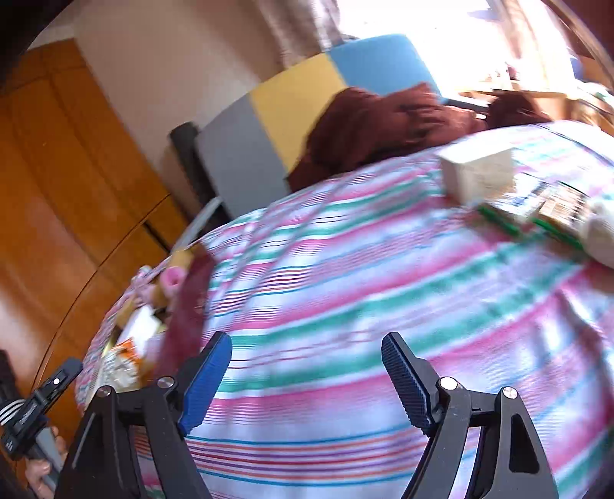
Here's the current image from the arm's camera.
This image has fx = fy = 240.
- What's the depth of the point at (137, 123) in this frame (centimeters)? Just the number.
= 101.1
- Check whether the distance from the camera to the point at (259, 214) exceeds 70 centimeters. True or false?
= False.
- Please report the distance between the lens and the point at (395, 164). Use centimeters. Just the number.
= 34.7
- How long would a straight line from the point at (137, 123) to the point at (294, 345) be (centimeters)? Just the number.
= 170.5
- The point at (390, 168) is how far from the camera (centimeters)? Just the number.
= 34.6
- What's the range from the camera to the point at (249, 375) (centimeters)? Just the number.
= 18.6
- Between the point at (294, 345) and the point at (122, 190), what's closest to the camera?
= point at (294, 345)
